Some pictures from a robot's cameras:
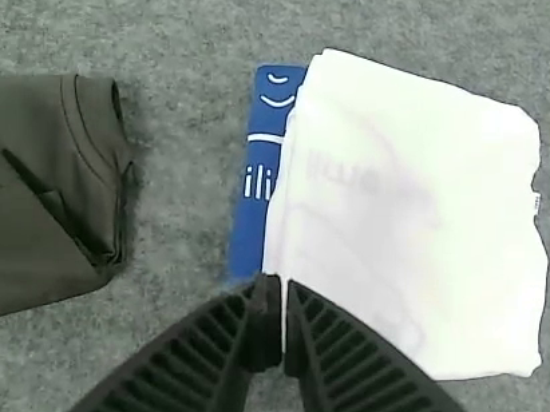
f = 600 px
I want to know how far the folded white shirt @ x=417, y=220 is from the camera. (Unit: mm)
about 311 millimetres
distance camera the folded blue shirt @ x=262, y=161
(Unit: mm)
about 340 millimetres
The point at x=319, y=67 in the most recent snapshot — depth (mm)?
about 337 millimetres
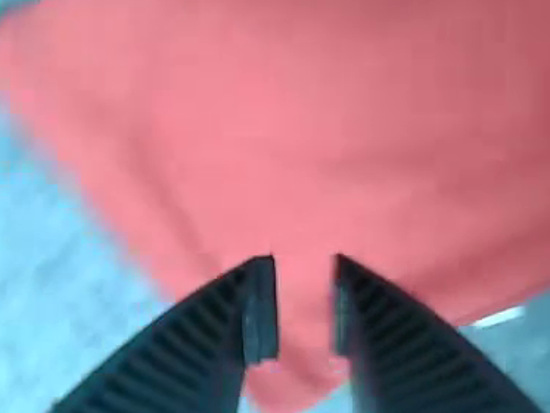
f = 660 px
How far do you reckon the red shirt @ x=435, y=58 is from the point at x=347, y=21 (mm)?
about 27 millimetres
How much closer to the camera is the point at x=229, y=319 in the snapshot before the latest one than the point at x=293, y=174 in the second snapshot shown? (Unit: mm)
74 millimetres
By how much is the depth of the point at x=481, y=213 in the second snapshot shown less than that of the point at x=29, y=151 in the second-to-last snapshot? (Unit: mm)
135 millimetres
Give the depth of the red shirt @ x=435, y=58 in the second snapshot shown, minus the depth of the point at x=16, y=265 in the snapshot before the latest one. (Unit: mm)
-139 millimetres
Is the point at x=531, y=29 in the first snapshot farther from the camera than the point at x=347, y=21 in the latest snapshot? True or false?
true
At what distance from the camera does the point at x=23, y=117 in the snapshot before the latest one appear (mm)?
about 340 millimetres
